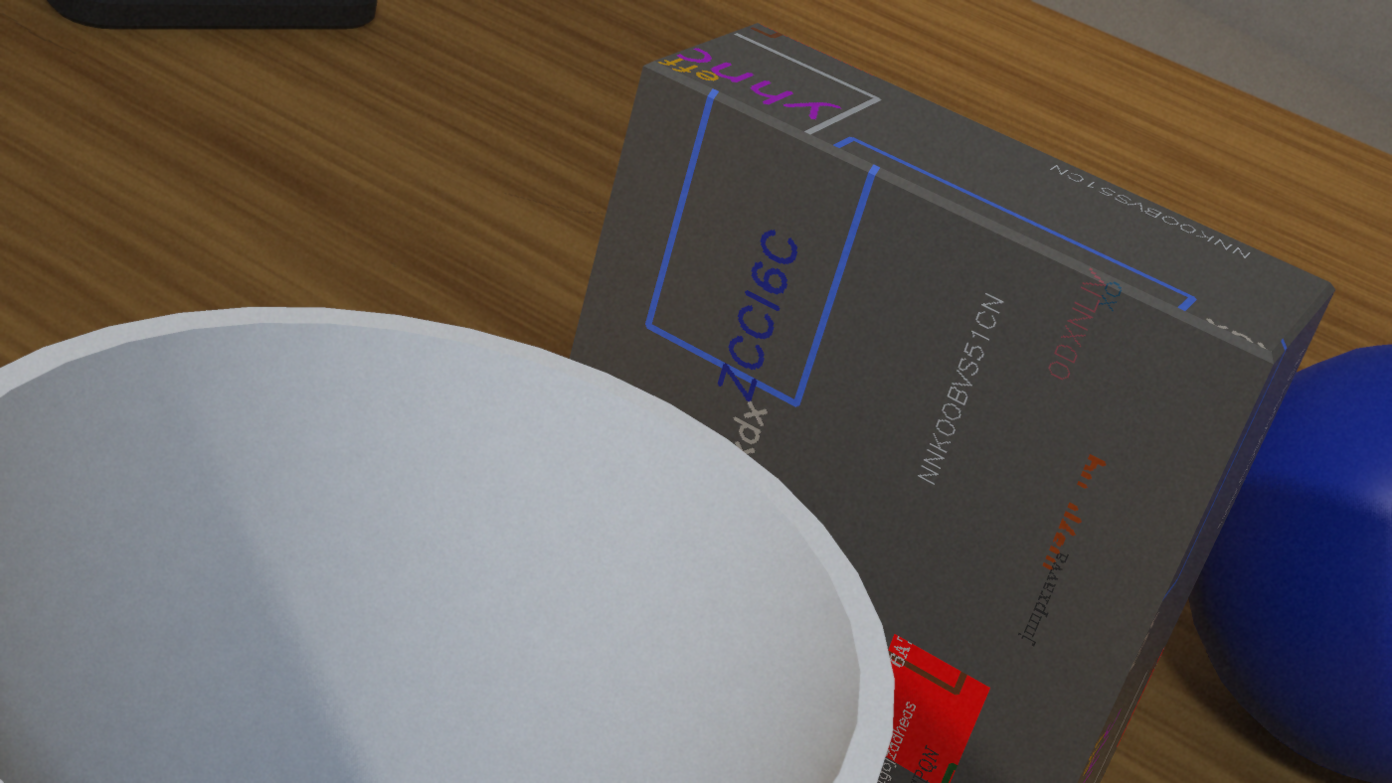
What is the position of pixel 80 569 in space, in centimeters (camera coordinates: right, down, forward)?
(-5.8, 1.7, 18.2)

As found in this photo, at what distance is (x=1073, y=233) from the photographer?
21.2 cm

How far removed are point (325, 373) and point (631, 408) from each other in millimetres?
31

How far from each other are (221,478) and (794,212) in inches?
2.83

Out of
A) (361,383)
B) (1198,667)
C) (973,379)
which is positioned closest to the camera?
(361,383)

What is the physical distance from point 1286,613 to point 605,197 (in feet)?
0.610

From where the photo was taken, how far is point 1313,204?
513 millimetres

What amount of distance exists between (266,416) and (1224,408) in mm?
99

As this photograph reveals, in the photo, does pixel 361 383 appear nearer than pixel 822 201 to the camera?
Yes

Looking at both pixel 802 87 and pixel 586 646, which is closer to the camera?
pixel 586 646

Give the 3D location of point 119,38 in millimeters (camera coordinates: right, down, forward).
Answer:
(-124, -76, 414)

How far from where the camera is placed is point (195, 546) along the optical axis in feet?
0.630

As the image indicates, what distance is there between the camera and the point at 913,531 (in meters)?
0.227

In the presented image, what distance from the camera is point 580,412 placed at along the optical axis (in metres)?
0.193

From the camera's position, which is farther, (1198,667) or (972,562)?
(1198,667)

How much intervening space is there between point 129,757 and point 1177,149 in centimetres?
39.1

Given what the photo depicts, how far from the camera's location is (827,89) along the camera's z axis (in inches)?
9.08

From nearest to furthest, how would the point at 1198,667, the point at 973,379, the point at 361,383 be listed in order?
the point at 361,383
the point at 973,379
the point at 1198,667

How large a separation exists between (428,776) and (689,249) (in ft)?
0.224

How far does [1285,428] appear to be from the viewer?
0.277 metres

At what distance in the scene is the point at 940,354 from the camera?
0.712ft

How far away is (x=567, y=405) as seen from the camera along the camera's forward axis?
0.193 metres

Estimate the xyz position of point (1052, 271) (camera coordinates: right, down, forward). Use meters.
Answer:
(0.038, -0.013, 0.207)
